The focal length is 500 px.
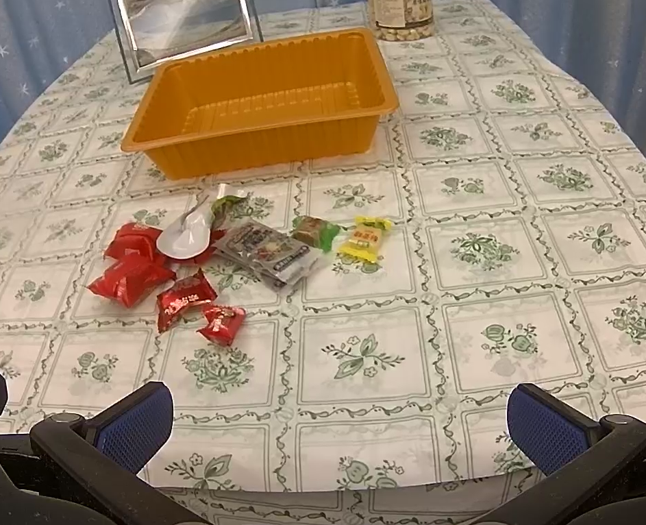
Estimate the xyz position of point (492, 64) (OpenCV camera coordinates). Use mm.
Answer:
(223, -264, 617)

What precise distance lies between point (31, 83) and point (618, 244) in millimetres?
1206

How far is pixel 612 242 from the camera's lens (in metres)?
0.37

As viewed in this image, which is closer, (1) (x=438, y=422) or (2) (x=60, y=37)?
(1) (x=438, y=422)

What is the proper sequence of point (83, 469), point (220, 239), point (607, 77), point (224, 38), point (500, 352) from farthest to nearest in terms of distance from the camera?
point (607, 77) > point (224, 38) > point (220, 239) > point (500, 352) > point (83, 469)

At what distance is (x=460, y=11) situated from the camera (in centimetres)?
79.0

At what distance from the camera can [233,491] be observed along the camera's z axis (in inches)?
11.02

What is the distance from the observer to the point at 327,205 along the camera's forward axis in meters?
0.45

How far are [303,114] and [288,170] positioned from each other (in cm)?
11.2

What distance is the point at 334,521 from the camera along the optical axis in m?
0.27

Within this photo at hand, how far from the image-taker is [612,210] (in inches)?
15.59

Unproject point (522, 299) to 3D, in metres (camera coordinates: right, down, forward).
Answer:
(0.142, 0.026, 0.346)

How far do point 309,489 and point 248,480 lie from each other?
3.8 centimetres

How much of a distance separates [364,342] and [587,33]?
3.251ft

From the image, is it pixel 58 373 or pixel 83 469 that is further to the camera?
pixel 58 373

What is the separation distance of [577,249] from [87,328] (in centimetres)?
39.9

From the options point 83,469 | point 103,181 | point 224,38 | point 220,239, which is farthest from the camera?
point 224,38

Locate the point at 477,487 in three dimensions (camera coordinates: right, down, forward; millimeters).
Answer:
(87, 128, 261)

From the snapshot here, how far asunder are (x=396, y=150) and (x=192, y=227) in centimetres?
22.2

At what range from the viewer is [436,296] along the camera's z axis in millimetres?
361

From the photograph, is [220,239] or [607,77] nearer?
[220,239]

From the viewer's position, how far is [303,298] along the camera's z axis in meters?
0.38

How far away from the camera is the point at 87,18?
926 mm
